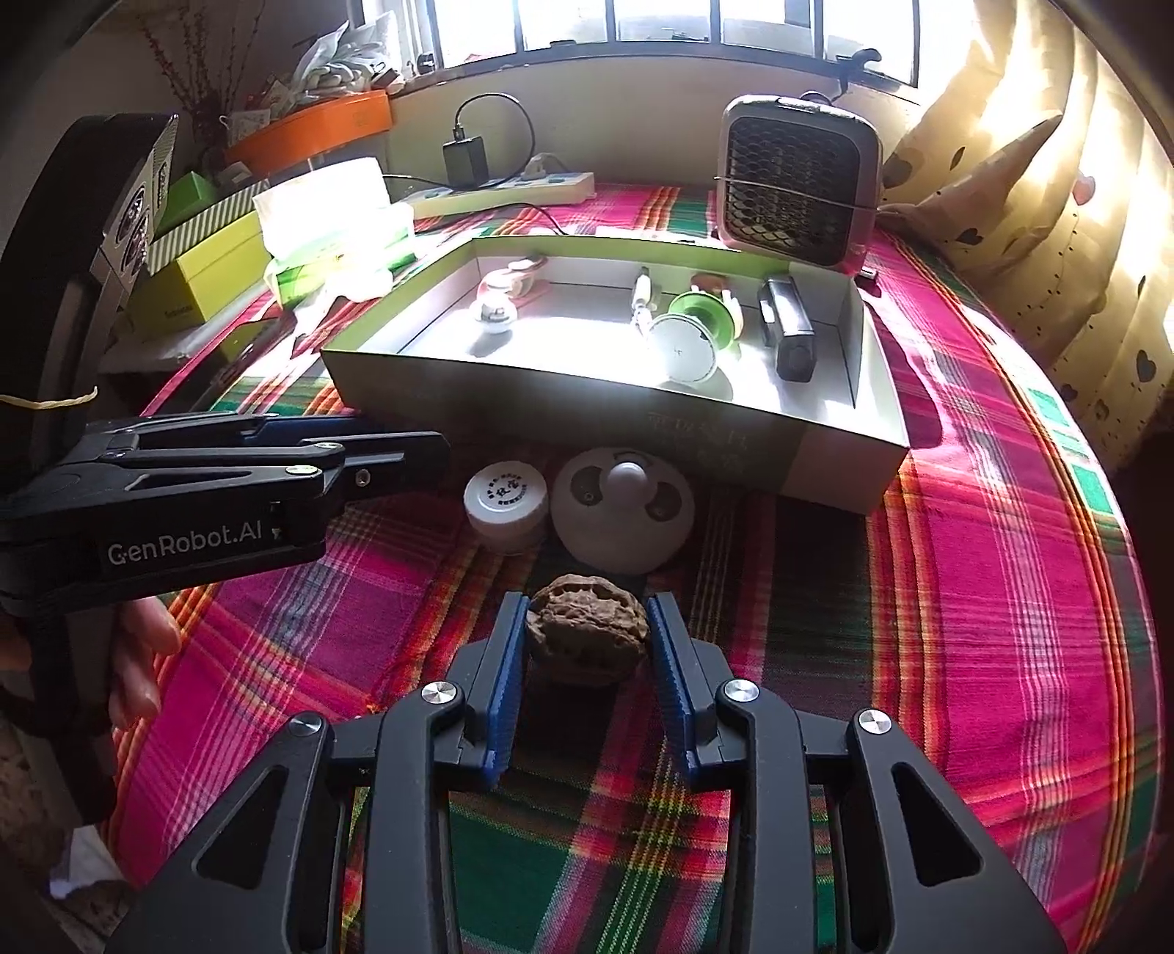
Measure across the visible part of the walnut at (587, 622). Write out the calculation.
True size ≈ 2.9 cm
Edges: (580, 685), (594, 576)
Size in the image = √((594 − 580)² + (685 − 576)²) = 110 px
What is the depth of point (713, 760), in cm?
6.5
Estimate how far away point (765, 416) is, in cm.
12.9
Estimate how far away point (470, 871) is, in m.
0.084
